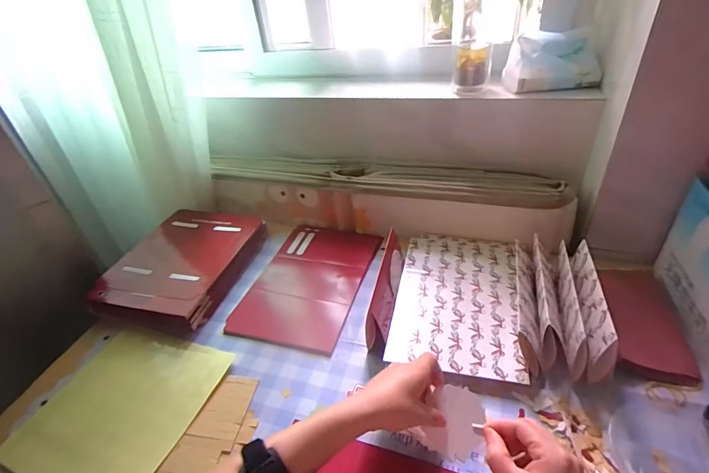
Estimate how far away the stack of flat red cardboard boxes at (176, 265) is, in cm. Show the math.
Edges: (133, 322), (251, 216)
Actual span ≈ 28.7 cm
Span in the image = √((251 - 133)² + (322 - 216)²) = 159 px
Focal length ≈ 390 px
Distance = focal length · actual span / span in the image = 390 · 28.7 / 159 = 70.4 cm
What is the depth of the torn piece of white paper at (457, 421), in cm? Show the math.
Edges: (468, 389), (431, 450)
Actual span ≈ 7.9 cm
Span in the image = √((468 - 431)² + (450 - 389)²) = 71 px
Distance = focal length · actual span / span in the image = 390 · 7.9 / 71 = 43.4 cm
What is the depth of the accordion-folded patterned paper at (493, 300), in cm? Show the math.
Edges: (369, 313), (609, 310)
Actual span ≈ 34.4 cm
Span in the image = √((609 - 369)² + (313 - 310)²) = 240 px
Distance = focal length · actual span / span in the image = 390 · 34.4 / 240 = 55.9 cm
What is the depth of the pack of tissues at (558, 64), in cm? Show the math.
Edges: (502, 73), (599, 64)
Actual span ≈ 15.7 cm
Span in the image = √((599 - 502)² + (73 - 64)²) = 97 px
Distance = focal length · actual span / span in the image = 390 · 15.7 / 97 = 63.1 cm
